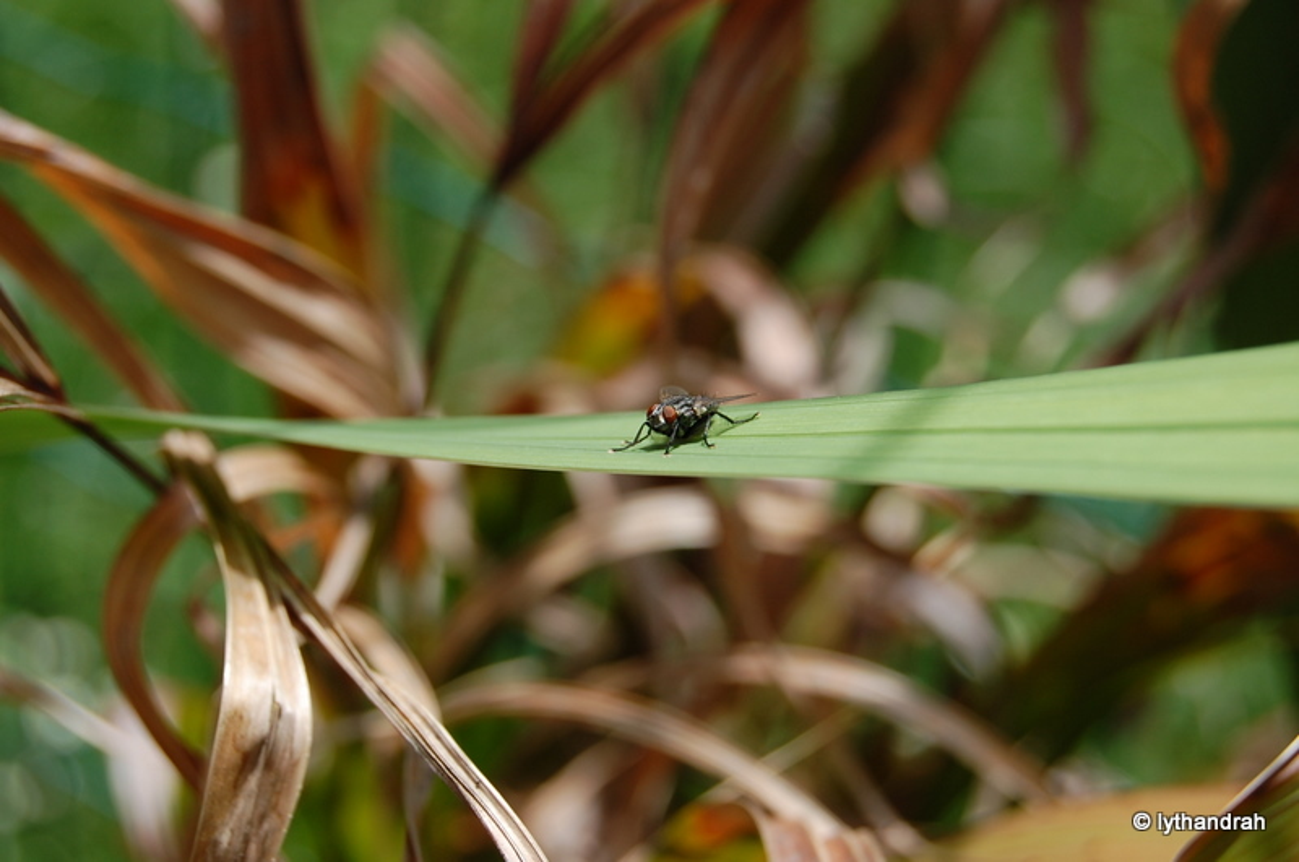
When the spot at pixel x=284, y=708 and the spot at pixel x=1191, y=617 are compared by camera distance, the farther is the spot at pixel x=1191, y=617.
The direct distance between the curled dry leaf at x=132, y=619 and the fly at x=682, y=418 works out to 46 mm.
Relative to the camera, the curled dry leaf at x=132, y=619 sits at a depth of 116 mm.
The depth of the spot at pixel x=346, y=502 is 146 mm.
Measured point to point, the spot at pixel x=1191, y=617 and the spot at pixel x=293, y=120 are 95 mm apart.
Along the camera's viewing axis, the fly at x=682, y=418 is 131 mm out.
